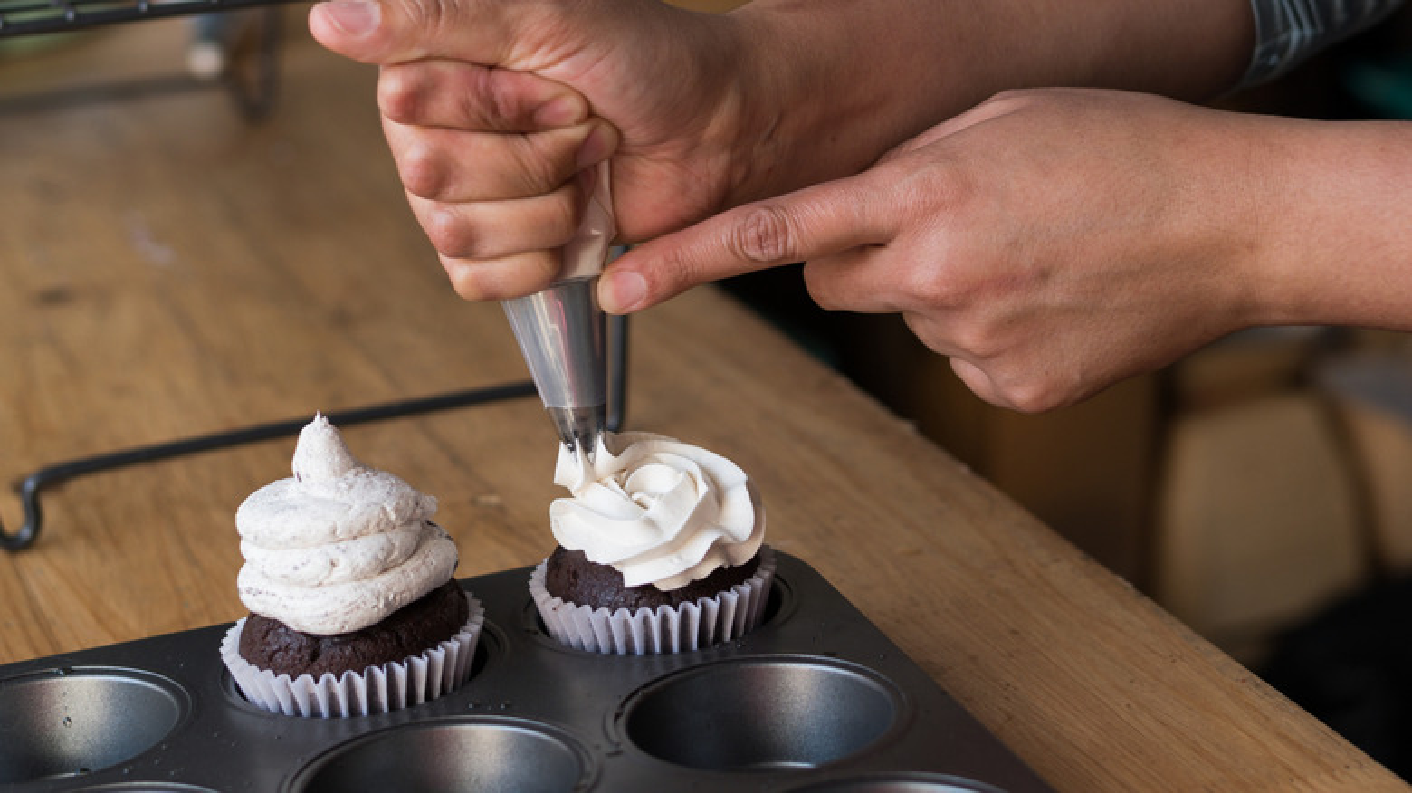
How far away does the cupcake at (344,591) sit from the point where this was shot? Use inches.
Approx. 23.1 in
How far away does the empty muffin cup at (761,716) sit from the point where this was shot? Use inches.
Approx. 23.4 in
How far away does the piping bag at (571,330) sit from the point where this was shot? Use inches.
Approx. 25.1 in
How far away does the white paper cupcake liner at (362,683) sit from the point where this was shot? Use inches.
Approx. 22.9 in
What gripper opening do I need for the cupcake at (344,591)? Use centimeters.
Approx. 6.1 cm
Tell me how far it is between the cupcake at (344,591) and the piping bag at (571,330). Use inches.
Approx. 4.0 in
